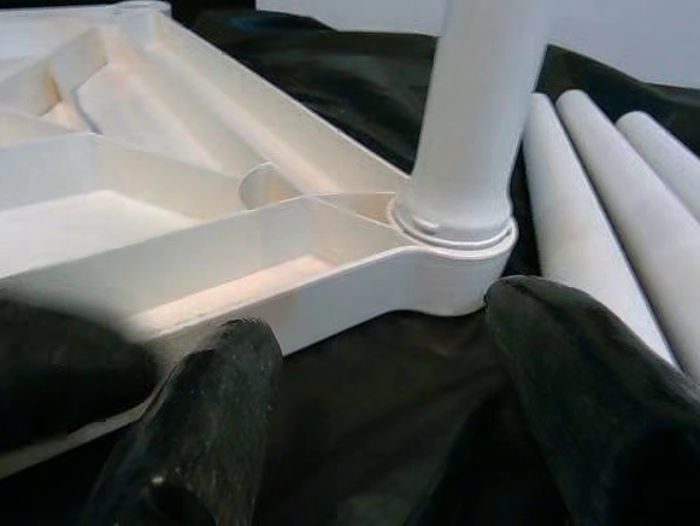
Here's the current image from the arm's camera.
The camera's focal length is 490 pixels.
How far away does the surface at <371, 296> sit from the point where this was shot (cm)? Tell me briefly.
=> The depth is 16.5 centimeters.
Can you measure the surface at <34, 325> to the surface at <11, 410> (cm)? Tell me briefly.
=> roughly 1.5 centimeters
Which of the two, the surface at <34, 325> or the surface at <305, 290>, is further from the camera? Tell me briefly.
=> Probably the surface at <305, 290>.
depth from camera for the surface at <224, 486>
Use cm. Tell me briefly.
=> Depth: 6.2 centimeters.
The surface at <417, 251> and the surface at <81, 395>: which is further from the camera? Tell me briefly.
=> The surface at <417, 251> is further away.
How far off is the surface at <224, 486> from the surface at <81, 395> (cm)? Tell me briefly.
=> Around 4.1 centimeters, point to point.
